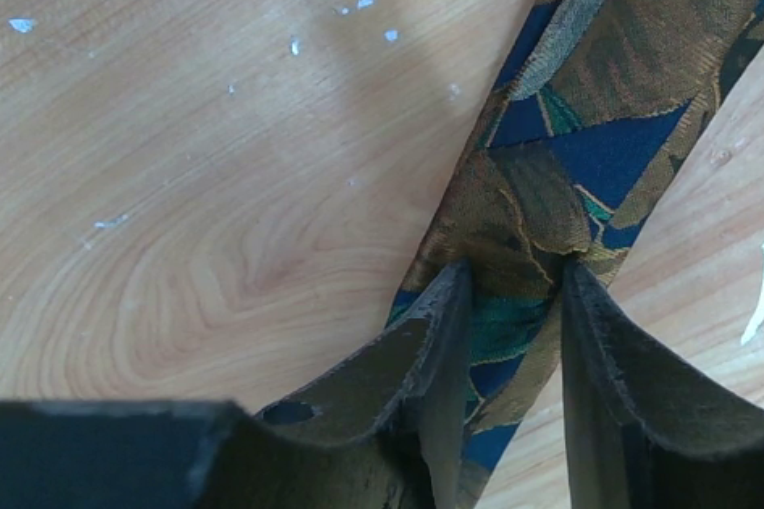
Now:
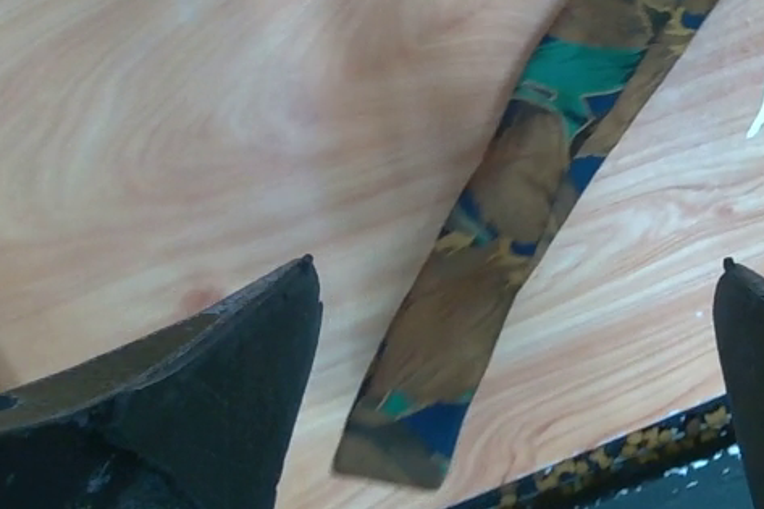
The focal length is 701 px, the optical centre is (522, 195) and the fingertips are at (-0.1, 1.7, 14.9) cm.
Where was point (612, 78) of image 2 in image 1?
[510, 337]
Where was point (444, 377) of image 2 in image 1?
out of view
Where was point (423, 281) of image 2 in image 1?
out of view
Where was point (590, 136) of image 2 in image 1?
[489, 412]
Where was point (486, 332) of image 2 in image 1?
out of view
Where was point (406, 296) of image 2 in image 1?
out of view
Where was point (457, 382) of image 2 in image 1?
out of view
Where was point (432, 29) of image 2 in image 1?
[245, 291]
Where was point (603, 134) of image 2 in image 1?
[510, 402]
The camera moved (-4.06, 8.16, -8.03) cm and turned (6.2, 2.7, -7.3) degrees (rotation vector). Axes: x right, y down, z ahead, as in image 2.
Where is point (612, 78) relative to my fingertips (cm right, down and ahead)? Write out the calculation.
In image 1: (510, 337)
Lens distortion: small
With the camera's turn undone = (510, 337) rotated by (-6.2, -2.7, 7.3) degrees = (453, 413)
Shift in y = 413 - 78 = 335 px
Pixels from centre = 413 - 195 = 218 px
Depth = (focal length × move down - pixels from centre × move ahead) / shift = (701 × 8.16 - 218 × (-8.03)) / 335 = (5720.16 - (-1750.54)) / 335 = 7470.7 / 335 = 22.3 cm
Right of the camera = (x - centre x) × depth / focal length = (612 - 522) × 22.3 / 701 = 2.9 cm
Down from the camera = (y - centre y) × depth / focal length = (78 - 195) × 22.3 / 701 = -3.7 cm
Offset = (right, down, depth) - fingertips = (2.9, -3.7, 22.3) - (-0.1, 1.7, 14.9) = (3.0, -5.4, 7.4) cm
If I closed now, would that point be between the fingertips? no
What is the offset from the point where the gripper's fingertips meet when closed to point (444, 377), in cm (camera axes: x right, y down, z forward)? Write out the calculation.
In image 1: out of view, so can't triangulate
Depth ≈ 20.6 cm
Right of the camera = (x - centre x) × depth / focal length = (444 - 522) × 20.6 / 701 = -2.3 cm
Down from the camera = (y - centre y) × depth / focal length = (377 - 195) × 20.6 / 701 = 5.3 cm
Offset = (right, down, depth) - fingertips = (-2.3, 5.3, 20.6) - (-0.1, 1.7, 14.9) = (-2.2, 3.6, 5.7) cm
If I closed now, would that point be between the fingertips? no
